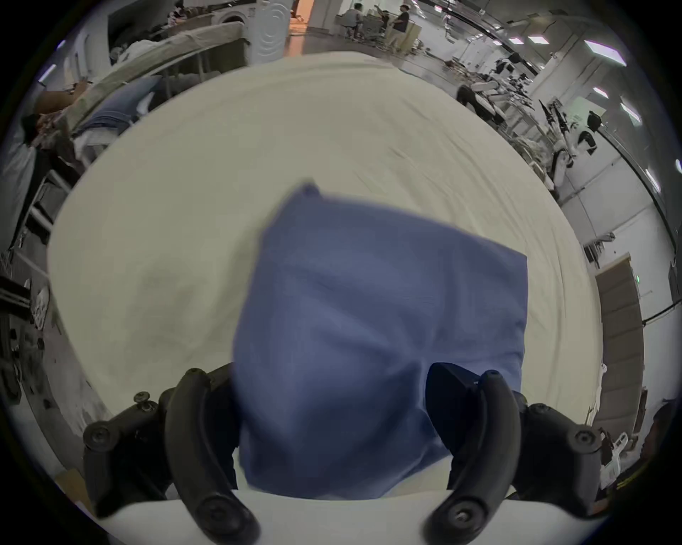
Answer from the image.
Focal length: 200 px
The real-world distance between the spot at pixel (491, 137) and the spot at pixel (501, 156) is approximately 13.5 cm.
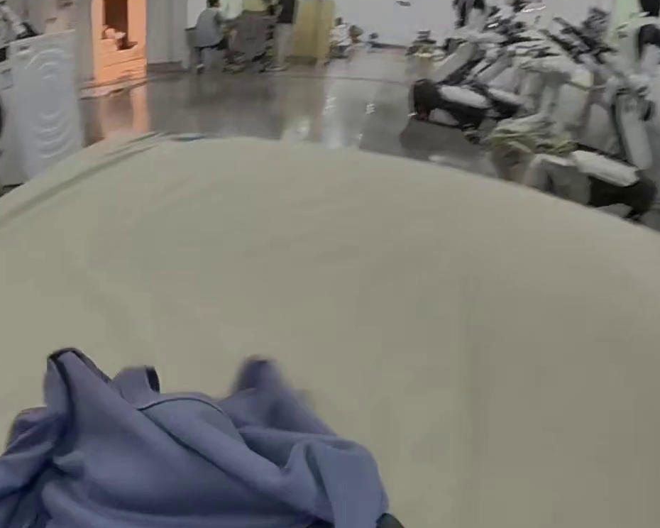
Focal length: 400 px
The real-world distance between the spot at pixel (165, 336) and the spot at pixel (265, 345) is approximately 9.2 cm.
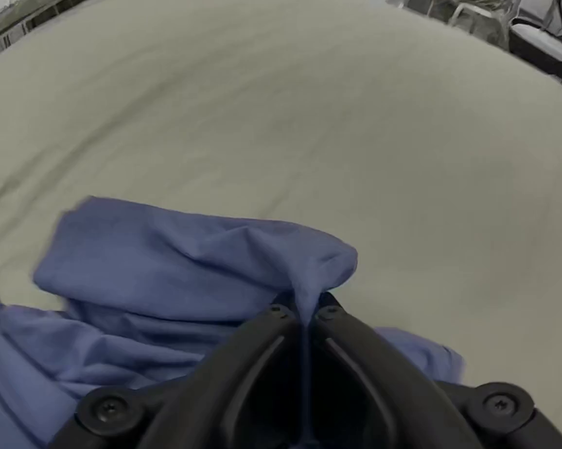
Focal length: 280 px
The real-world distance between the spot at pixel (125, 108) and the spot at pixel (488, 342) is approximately 38.9 cm.
